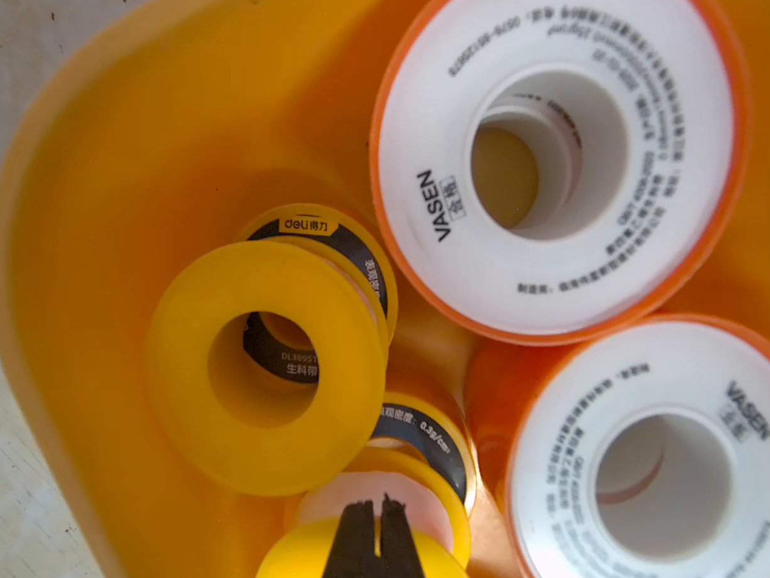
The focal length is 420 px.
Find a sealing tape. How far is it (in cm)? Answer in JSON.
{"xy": [571, 49], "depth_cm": 7.7}
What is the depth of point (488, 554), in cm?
14.6
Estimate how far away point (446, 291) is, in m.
0.087
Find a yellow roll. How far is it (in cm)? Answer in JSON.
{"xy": [293, 566], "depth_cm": 8.7}
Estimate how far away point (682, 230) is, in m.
0.083
